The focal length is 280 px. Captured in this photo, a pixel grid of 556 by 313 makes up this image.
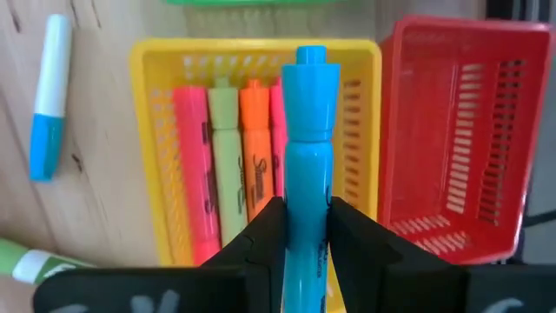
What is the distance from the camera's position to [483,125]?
0.206 metres

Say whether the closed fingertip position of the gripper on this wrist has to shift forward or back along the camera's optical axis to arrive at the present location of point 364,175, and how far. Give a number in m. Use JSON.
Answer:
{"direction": "forward", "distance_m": 0.049}

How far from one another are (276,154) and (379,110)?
65 mm

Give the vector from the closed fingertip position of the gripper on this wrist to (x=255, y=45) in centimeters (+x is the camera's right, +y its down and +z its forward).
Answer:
(-2.0, -6.7, 1.2)

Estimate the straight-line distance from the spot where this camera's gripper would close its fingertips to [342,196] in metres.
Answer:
0.078

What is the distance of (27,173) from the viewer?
0.155m

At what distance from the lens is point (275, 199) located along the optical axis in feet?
0.339

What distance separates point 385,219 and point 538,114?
124 mm

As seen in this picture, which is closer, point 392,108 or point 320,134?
point 320,134

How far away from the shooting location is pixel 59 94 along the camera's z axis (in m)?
0.146

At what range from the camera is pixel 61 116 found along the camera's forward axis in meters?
0.148

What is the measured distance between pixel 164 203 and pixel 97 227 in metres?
0.077

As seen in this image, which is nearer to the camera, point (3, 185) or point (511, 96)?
point (3, 185)

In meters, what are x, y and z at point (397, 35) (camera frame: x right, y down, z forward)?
(0.059, -0.061, 0.138)

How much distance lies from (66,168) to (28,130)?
2.7cm

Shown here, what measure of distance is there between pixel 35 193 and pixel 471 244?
0.288m

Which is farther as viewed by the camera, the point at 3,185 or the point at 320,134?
the point at 3,185

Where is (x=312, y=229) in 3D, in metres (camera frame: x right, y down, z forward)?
(0.011, 0.024, 0.094)

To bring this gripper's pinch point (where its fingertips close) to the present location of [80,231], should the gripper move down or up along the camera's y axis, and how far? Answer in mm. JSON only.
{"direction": "down", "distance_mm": 26}

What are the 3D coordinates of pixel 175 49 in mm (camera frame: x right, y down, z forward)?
(-41, -43, 113)

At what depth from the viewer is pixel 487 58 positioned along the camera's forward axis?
7.64 inches

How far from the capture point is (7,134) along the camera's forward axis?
14.9 cm

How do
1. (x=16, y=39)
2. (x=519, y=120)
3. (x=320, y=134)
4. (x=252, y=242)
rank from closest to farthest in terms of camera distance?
(x=252, y=242), (x=320, y=134), (x=16, y=39), (x=519, y=120)

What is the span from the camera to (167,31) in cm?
16.1

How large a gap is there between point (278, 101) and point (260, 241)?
112mm

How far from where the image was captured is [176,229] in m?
0.145

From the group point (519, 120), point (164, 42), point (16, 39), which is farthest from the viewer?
point (519, 120)
